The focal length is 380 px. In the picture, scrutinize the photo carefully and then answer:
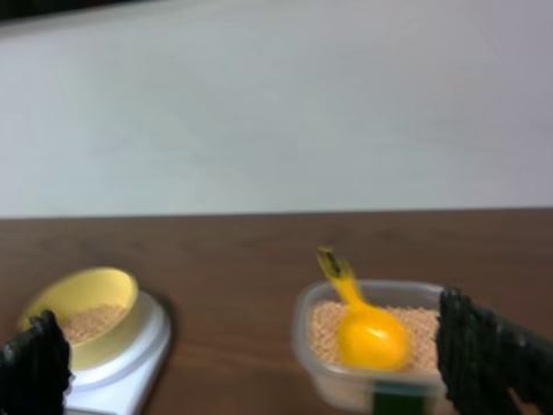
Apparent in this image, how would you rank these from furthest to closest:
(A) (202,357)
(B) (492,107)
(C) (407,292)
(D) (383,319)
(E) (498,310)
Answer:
(B) (492,107) → (E) (498,310) → (A) (202,357) → (C) (407,292) → (D) (383,319)

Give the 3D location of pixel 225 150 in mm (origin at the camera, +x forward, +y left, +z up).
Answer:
(650, 91, 100)

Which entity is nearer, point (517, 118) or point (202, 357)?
point (202, 357)

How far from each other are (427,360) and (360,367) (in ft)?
0.246

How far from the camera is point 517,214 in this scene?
0.628m

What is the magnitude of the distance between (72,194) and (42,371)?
0.750 metres

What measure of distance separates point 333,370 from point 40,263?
54.8cm

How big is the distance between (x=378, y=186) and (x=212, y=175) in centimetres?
29.0

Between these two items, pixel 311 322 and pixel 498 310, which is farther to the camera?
pixel 498 310

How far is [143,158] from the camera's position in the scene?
673 millimetres

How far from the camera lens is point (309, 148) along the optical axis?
2.077 ft

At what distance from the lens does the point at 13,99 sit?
64.5cm

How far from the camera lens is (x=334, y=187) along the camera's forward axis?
26.06 inches

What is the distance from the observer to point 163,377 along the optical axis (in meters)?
0.392

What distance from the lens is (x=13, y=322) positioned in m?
0.484

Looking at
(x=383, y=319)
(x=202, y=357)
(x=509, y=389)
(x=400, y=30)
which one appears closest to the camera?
(x=509, y=389)

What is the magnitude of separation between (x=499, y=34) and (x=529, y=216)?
0.283 metres

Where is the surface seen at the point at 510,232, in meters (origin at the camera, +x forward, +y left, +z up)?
(0.587, -0.345, -0.037)

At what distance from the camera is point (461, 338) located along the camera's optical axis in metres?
0.086

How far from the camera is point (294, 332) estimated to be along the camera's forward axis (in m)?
0.439

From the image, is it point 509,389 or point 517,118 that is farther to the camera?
point 517,118

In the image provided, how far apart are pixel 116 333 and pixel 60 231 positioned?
456mm

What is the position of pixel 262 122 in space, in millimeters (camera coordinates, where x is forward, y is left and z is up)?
(621, 25, 141)
